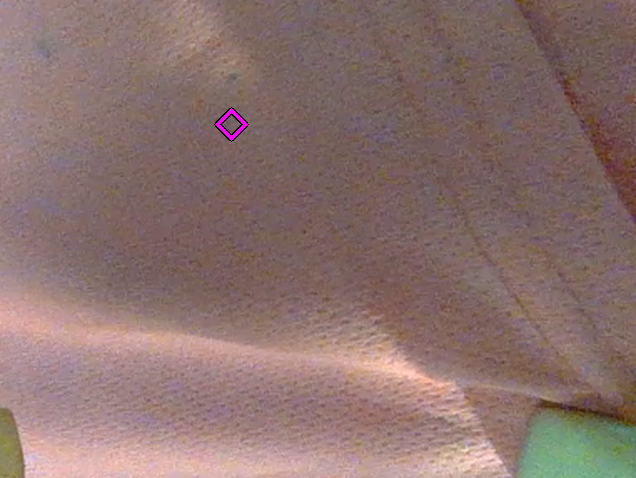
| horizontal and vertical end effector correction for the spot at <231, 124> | 0.6 cm left, 4.0 cm up |
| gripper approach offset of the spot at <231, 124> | 2.0 cm |
